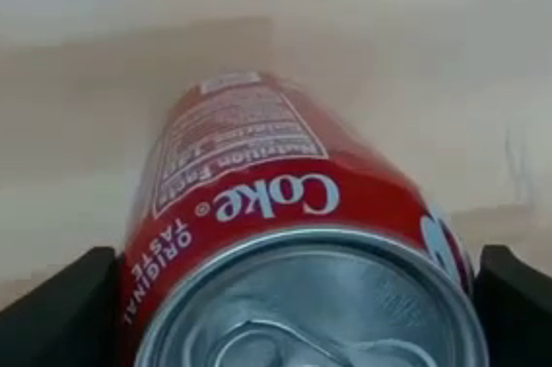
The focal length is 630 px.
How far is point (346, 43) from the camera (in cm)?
20.1
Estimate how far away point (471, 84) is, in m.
0.21
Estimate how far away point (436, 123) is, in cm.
21.0
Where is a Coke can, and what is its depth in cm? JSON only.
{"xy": [306, 313], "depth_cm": 9.3}
